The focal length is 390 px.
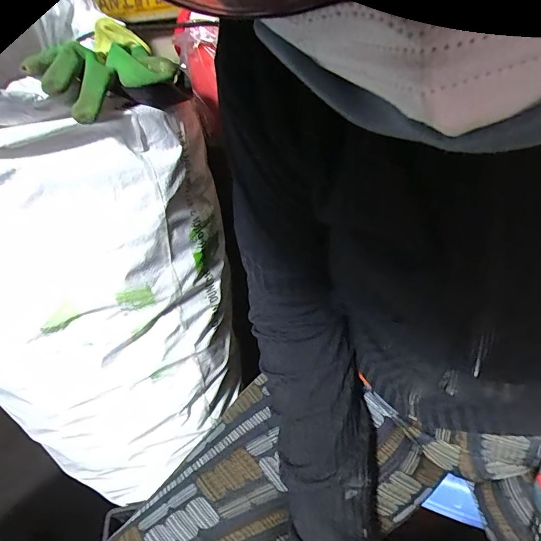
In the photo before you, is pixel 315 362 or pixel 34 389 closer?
pixel 315 362

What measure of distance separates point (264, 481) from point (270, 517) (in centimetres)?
2.9

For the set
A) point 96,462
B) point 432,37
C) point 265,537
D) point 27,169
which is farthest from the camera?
point 96,462

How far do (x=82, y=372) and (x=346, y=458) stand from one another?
33.2 cm

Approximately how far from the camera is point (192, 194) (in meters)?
0.50

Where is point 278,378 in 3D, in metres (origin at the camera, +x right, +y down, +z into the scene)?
(0.007, 0.102, 0.366)

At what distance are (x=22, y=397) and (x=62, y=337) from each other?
131 millimetres

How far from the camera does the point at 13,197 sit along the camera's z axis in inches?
15.05

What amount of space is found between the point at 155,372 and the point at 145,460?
142mm

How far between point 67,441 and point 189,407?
0.558ft

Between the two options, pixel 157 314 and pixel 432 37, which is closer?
pixel 432 37

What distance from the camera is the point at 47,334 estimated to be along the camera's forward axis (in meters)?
0.45

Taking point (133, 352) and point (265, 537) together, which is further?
point (133, 352)

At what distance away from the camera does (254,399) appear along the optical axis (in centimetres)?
42.7

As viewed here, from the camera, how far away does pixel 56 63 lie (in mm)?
354

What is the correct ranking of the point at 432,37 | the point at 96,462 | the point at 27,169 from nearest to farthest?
the point at 432,37 < the point at 27,169 < the point at 96,462

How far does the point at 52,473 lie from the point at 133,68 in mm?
799

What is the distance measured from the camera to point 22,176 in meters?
0.38

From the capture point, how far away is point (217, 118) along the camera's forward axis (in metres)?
0.59

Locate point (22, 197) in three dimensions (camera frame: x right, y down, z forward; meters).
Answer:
(-0.246, -0.073, 0.385)

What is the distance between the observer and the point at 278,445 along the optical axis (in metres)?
0.37

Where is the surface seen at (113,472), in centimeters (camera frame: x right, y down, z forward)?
(-22.9, 29.4, 56.6)

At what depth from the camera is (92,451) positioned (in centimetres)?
54.0
